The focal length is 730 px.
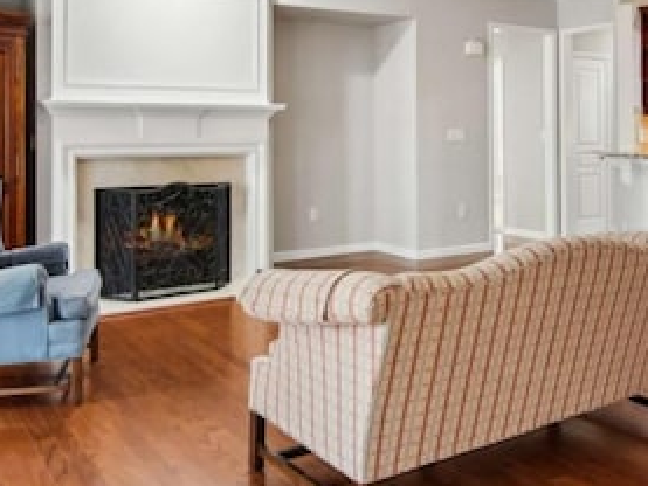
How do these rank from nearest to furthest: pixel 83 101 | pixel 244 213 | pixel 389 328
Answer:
pixel 389 328, pixel 83 101, pixel 244 213

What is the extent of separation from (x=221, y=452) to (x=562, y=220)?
5.46m

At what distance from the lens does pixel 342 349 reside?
213 centimetres

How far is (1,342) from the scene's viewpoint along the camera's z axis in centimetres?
317

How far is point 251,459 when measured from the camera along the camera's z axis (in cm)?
263

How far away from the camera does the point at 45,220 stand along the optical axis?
189 inches

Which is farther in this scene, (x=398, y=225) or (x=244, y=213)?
(x=398, y=225)

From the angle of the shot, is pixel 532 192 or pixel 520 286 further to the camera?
pixel 532 192

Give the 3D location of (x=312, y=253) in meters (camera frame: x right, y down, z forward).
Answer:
(-0.10, 0.07, 6.71)

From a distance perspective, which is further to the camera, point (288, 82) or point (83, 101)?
point (288, 82)

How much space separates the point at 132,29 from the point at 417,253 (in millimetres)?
3153

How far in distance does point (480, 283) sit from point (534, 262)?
216 mm

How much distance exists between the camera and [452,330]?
2.11 metres

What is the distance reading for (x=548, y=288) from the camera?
7.46ft

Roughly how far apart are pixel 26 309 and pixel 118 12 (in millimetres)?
2452

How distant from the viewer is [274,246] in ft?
21.5

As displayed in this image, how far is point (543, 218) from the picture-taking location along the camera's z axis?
7876mm

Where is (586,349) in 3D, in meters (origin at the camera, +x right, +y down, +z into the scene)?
(0.90, 0.35, 2.56)

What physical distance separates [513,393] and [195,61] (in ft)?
11.5

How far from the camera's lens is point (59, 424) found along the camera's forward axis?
3070 millimetres

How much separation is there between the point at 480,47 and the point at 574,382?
182 inches

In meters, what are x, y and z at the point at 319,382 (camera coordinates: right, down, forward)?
(-0.01, 0.40, 2.26)

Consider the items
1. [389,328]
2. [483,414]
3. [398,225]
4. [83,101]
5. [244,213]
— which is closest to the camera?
[389,328]
